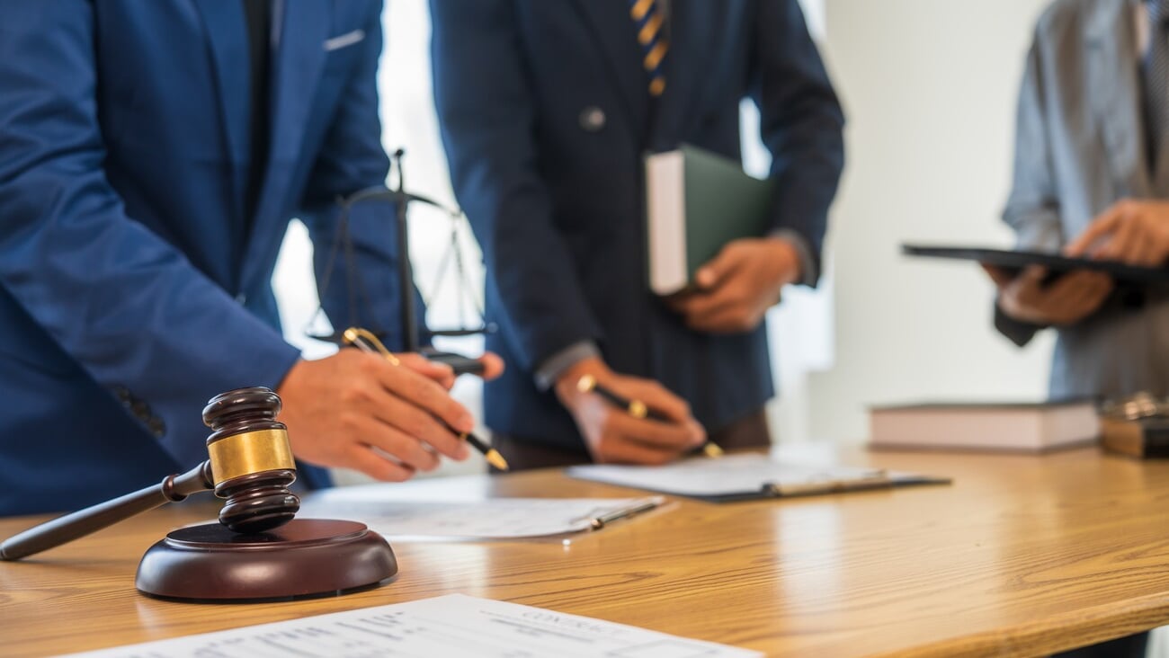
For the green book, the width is 0.14 m.
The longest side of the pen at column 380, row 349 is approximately 0.14 m.
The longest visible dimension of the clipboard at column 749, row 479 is 0.28 m.
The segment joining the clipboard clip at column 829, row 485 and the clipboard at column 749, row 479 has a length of 0.07 m.
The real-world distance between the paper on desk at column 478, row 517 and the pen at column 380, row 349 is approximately 0.14 m.
